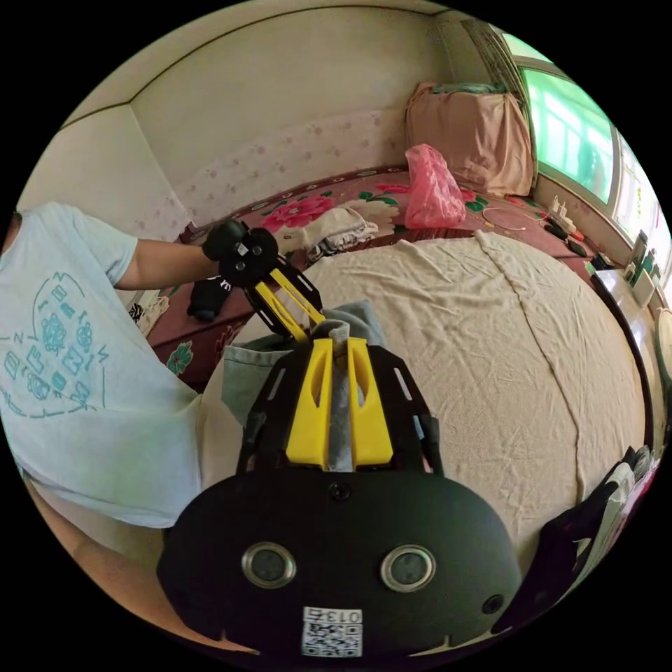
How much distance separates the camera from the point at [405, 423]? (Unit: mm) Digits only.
68
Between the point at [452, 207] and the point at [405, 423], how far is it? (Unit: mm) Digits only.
899
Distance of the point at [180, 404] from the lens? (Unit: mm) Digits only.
346
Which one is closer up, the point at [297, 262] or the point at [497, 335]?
point at [497, 335]
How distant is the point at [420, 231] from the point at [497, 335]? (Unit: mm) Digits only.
411
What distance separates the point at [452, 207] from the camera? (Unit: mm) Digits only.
596
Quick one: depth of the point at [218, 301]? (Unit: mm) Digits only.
672
